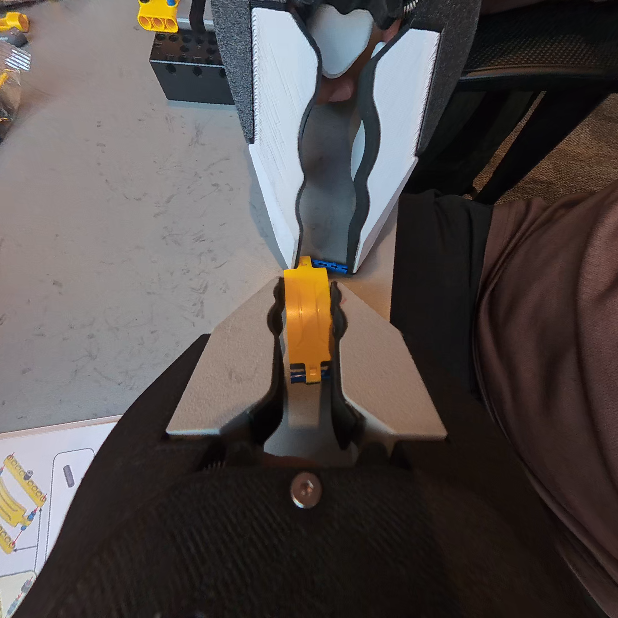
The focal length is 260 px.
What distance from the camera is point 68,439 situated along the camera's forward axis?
0.13m

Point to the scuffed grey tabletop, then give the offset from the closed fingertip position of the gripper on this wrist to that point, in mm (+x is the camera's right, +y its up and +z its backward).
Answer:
(117, 234), offset (-115, 30, -4)

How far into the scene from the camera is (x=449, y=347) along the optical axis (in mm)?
248

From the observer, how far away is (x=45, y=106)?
0.576 ft

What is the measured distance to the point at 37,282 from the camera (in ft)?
0.48

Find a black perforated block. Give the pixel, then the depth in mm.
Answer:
(190,73), 164 mm

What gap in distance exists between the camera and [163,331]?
144 mm

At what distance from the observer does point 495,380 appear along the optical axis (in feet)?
0.73

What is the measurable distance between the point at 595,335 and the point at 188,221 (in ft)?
0.87

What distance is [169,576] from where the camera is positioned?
40 mm

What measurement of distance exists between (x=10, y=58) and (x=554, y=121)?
0.47 metres

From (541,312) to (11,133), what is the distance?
1.274ft

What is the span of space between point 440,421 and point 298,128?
0.12 metres

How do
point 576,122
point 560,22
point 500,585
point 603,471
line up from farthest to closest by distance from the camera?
point 576,122 > point 560,22 > point 603,471 > point 500,585

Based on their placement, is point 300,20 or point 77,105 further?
point 77,105

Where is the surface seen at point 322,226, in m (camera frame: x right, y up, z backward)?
(0.008, 0.053, -0.165)

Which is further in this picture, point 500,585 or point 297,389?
point 297,389

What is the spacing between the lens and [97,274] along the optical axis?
150 millimetres

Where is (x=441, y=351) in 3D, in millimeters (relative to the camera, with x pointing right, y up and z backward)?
(127, -41, -249)
